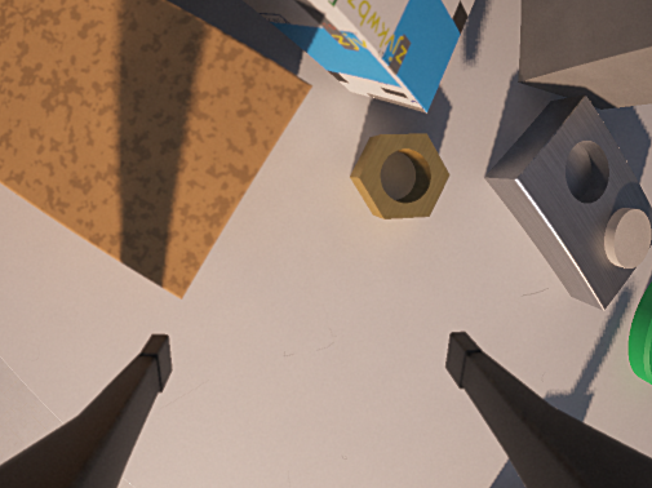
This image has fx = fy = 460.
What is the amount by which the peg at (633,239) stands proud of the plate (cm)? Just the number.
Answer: 0.8
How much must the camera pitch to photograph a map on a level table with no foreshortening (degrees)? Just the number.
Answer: 13
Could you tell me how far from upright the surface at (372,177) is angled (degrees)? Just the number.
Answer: 90
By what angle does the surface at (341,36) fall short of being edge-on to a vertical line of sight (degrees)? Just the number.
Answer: 0
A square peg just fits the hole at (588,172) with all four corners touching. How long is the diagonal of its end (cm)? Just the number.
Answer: 3.2
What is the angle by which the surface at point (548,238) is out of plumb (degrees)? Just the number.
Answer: 0
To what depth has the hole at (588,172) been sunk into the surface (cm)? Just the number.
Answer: 1.5
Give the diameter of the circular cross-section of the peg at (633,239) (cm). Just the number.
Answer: 3.2
